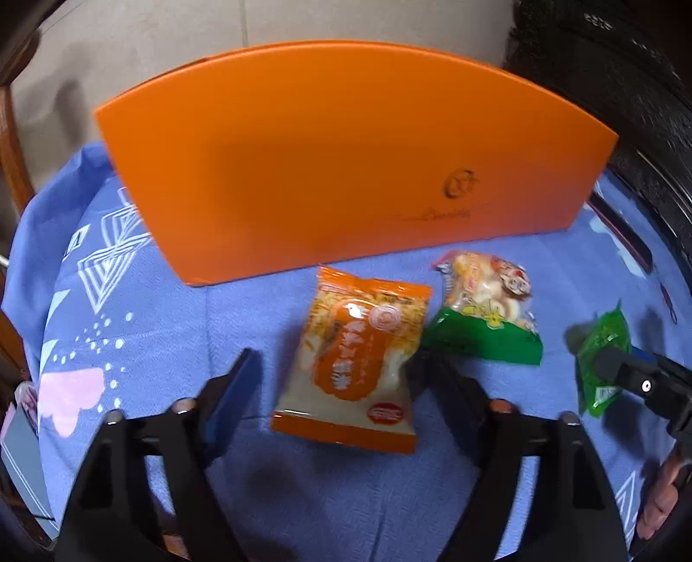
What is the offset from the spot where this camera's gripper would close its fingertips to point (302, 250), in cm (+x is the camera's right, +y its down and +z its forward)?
(-2.1, -5.3, 0.9)

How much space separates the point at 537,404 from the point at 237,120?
188 millimetres

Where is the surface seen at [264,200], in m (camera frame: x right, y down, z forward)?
(-0.033, -0.036, 0.108)

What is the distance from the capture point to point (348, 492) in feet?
0.280

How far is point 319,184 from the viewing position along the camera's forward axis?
108 millimetres

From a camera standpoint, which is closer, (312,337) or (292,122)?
(292,122)

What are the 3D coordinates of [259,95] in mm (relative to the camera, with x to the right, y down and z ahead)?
(-28, -64, 70)

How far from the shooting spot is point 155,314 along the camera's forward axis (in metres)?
0.132

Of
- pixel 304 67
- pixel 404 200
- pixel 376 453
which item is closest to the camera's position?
pixel 304 67

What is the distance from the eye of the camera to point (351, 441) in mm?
90

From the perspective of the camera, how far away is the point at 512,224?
161mm

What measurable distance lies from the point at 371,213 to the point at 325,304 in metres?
0.050

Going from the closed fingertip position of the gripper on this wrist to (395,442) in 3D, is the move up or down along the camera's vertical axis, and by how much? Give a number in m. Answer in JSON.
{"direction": "down", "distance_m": 0.025}

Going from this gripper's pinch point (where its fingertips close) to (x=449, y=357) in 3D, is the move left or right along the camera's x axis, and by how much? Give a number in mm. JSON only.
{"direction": "right", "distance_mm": 54}

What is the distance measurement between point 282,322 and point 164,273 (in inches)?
3.79

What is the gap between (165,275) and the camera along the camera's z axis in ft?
0.492

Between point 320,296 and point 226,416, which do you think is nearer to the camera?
point 226,416

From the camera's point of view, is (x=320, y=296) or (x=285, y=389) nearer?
(x=285, y=389)

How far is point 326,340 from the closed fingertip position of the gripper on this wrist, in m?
0.020

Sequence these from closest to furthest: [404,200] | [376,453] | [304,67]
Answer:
[304,67], [376,453], [404,200]

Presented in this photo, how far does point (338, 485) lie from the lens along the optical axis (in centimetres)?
8.7

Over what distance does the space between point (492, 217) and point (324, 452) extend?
0.543 ft

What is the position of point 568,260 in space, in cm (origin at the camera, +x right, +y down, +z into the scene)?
(19.4, -2.1, 16.6)

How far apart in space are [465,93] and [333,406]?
139mm

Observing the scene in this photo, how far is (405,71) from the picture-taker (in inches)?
2.80

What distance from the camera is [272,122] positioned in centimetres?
8.0

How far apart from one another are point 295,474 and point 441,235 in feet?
0.498
